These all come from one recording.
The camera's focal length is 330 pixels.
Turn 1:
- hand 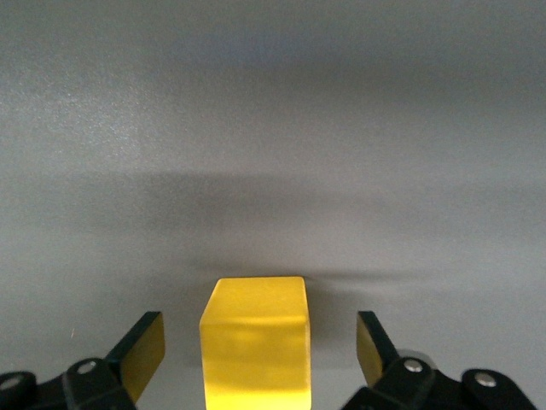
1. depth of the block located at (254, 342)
141 millimeters
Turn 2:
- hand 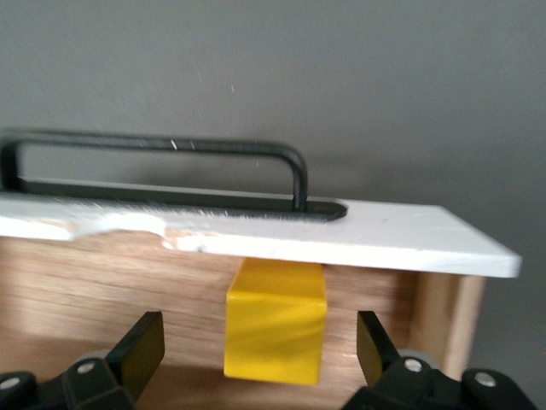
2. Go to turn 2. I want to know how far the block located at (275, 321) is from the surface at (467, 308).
94 millimeters
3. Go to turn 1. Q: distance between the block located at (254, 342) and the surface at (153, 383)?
104 millimeters
